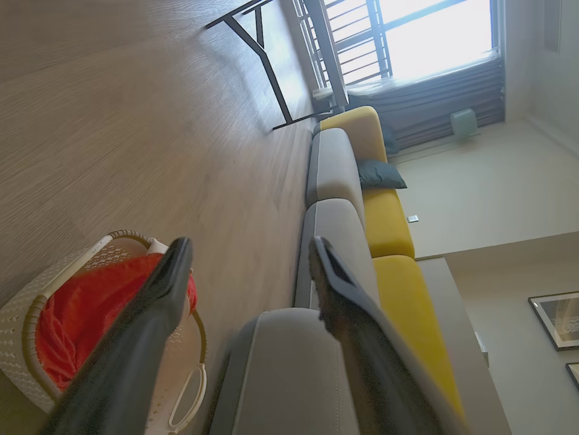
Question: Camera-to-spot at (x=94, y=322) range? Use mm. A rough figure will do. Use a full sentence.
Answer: The distance from the camera to the spot at (x=94, y=322) is 414 millimetres.

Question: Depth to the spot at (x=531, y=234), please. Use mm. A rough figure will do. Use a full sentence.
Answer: The camera is separated from the spot at (x=531, y=234) by 2412 millimetres.

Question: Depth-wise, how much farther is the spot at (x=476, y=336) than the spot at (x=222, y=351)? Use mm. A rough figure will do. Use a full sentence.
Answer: From the viewpoint, the spot at (x=476, y=336) is farther than the spot at (x=222, y=351) by approximately 1076 millimetres.

